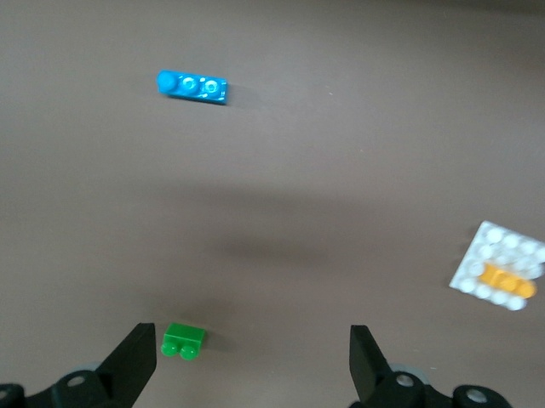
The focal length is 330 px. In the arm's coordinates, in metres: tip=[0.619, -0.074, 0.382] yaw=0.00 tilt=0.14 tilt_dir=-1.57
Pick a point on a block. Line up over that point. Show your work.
Block: pixel (193, 87)
Going straight down, the gripper lands at: (268, 192)
Error right in the image ~ -0.101 m
Error up in the image ~ 0.160 m
Image right, in the arm's axes = (cos(yaw), sin(yaw)) = (cos(0.00), sin(0.00)) = (1.000, 0.000)
Image up, in the arm's axes = (-sin(yaw), cos(yaw)) = (0.000, 1.000)
Move = error right * image right + error up * image up = -0.101 * (1.000, 0.000) + 0.160 * (0.000, 1.000) = (-0.101, 0.160) m
Goal = tip + move = (0.619, -0.074) + (-0.101, 0.160) = (0.518, 0.086) m
Distance to move = sqrt((-0.101)**2 + 0.160**2) = 0.189 m
Lined up before the move (within 0.02 m)? 0.189 >= 0.02, so no
